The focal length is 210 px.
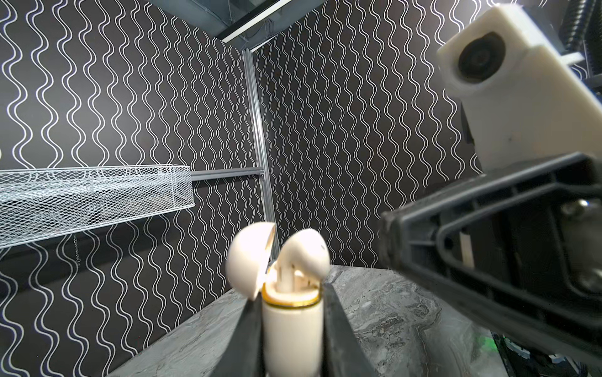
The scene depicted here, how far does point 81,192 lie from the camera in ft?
1.485

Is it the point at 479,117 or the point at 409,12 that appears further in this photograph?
the point at 409,12

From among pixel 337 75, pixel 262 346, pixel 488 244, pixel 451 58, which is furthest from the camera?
pixel 337 75

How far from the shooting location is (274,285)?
0.240ft

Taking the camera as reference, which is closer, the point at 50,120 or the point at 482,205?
the point at 482,205

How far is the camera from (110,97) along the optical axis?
56.1 cm

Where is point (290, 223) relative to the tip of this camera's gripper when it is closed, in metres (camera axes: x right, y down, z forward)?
(-0.026, 0.152, 0.885)

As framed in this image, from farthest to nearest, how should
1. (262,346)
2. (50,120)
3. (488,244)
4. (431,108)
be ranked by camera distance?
(431,108) > (50,120) > (488,244) > (262,346)

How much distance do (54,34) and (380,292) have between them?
1.010 m

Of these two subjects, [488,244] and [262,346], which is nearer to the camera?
[262,346]

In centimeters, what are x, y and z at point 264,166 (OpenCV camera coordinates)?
(-15.1, -4.6, 101.7)

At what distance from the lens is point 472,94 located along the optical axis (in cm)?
11.3

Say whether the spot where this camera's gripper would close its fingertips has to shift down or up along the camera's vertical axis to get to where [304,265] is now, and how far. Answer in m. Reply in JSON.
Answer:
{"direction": "up", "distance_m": 0.022}

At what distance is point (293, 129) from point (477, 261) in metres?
0.871

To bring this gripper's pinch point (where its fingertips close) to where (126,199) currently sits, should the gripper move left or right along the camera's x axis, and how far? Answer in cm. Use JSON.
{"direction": "left", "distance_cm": 35.4}

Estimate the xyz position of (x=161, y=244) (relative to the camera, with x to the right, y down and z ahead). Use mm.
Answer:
(-397, 190, 623)

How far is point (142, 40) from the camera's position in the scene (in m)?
0.646

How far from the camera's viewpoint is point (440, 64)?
0.123m

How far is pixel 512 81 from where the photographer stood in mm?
100

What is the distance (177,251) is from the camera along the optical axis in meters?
0.657

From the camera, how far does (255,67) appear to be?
102.3 centimetres

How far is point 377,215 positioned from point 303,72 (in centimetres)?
61.0

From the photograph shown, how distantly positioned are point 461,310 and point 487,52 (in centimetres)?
11.1

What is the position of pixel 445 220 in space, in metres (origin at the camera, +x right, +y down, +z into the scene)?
(0.048, 0.013, 0.068)

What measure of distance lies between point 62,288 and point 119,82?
1.598 feet

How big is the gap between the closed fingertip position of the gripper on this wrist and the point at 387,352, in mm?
443

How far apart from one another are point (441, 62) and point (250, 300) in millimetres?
150
